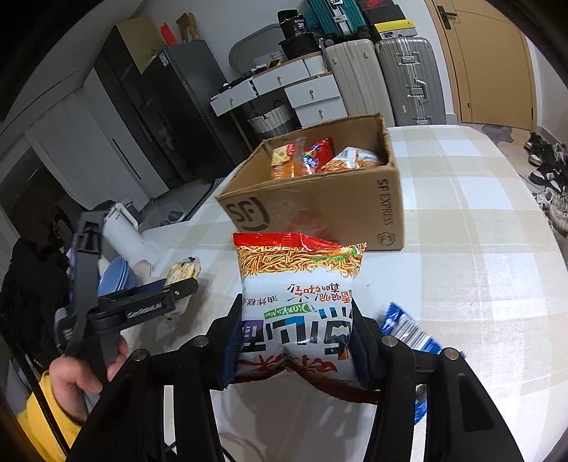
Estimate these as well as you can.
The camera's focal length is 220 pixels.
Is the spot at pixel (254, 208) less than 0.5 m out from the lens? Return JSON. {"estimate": true}
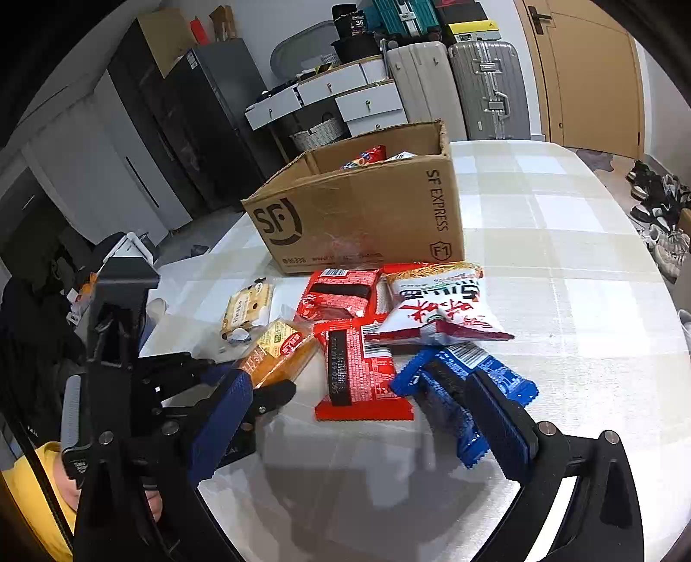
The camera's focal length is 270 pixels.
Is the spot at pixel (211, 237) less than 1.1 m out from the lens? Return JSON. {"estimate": false}
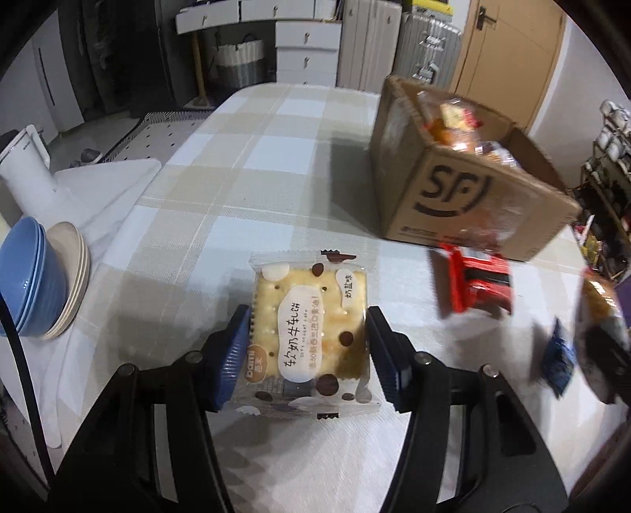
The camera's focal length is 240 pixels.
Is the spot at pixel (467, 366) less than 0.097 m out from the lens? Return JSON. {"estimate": false}
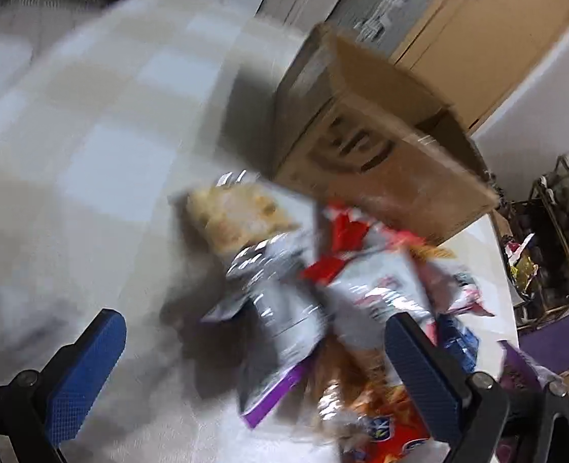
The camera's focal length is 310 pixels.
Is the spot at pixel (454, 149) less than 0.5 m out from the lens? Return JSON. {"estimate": true}
